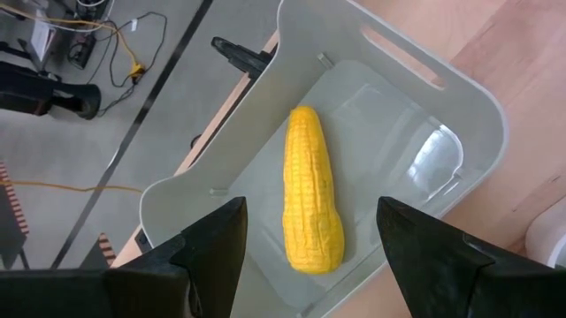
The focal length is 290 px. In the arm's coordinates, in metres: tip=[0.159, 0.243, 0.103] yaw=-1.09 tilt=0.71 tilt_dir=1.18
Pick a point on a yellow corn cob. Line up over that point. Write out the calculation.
Yellow corn cob: pixel (309, 189)
Going straight down, the gripper lands at: (376, 211)
Offset right in the picture: about -0.036 m
Offset up in the picture: about 0.014 m
Picture right, in the arm's axes = (cos(yaw), sin(yaw)) = (cos(-1.09), sin(-1.09)) = (0.462, -0.887)
Picture up, in the arm's axes = (-sin(yaw), cos(yaw)) = (0.887, 0.462)
Move = offset right * picture right + offset up * picture up = -0.036 * (0.462, -0.887) + 0.014 * (0.887, 0.462) = (-0.004, 0.038) m
New position = tip + move = (0.159, 0.243) + (-0.004, 0.038) = (0.155, 0.281) m
Length of the move = sqrt((-0.004)^2 + 0.038^2) = 0.038 m
Lined up to begin with (within 0.02 m)? 0.038 >= 0.02, so no
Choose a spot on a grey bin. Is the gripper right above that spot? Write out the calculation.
Grey bin: pixel (460, 116)
Going straight down, the gripper lands at: (376, 211)
Offset right in the picture: about 0.056 m
Offset up in the picture: about 0.051 m
Picture right, in the arm's axes = (cos(yaw), sin(yaw)) = (cos(-1.09), sin(-1.09)) = (0.462, -0.887)
Picture up, in the arm's axes = (-sin(yaw), cos(yaw)) = (0.887, 0.462)
Move = offset right * picture right + offset up * picture up = 0.056 * (0.462, -0.887) + 0.051 * (0.887, 0.462) = (0.071, -0.026) m
New position = tip + move = (0.159, 0.243) + (0.071, -0.026) = (0.230, 0.217) m
Length of the move = sqrt(0.071^2 + (-0.026)^2) = 0.076 m
Lined up (within 0.02 m)? 0.076 >= 0.02, so no
